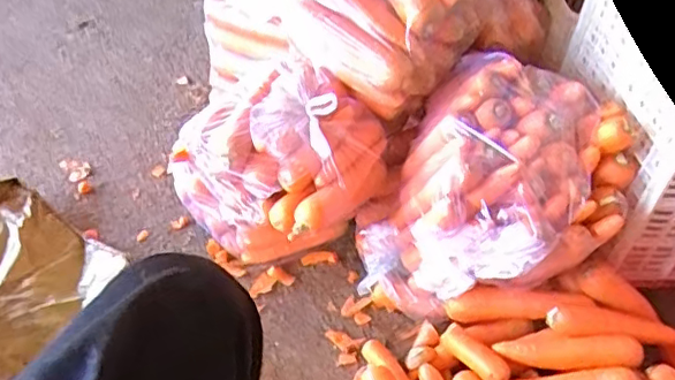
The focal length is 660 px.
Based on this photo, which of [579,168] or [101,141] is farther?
[101,141]

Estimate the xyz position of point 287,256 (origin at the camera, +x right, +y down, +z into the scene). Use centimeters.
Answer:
(-8.4, 11.1, 109.9)

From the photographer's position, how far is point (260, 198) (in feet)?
3.227

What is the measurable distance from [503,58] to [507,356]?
43.8cm

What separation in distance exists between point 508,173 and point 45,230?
0.775 meters

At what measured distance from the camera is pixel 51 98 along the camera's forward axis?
171.6 cm

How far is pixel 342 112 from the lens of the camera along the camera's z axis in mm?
1040

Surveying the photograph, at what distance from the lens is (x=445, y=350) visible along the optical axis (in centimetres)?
95.0

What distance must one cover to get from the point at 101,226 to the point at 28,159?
0.275 m

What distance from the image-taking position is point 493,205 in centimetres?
90.4

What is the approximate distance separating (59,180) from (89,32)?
1.044 metres

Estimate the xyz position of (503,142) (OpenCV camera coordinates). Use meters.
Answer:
(0.237, -0.068, 0.937)

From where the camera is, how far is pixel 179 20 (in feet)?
6.686

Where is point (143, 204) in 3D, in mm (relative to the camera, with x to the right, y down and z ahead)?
(-363, 27, 1230)

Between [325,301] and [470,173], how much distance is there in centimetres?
32.8

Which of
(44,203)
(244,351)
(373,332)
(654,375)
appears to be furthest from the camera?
(44,203)

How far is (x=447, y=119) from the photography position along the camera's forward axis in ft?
3.150

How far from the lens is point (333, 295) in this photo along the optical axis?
41.95 inches

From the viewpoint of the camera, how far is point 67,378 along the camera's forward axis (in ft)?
1.278

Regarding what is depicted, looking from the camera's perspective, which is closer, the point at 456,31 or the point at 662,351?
the point at 662,351

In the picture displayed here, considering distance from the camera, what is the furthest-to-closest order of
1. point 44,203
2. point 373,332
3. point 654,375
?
point 44,203
point 373,332
point 654,375

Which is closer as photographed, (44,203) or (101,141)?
(44,203)

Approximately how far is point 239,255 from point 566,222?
20.24 inches
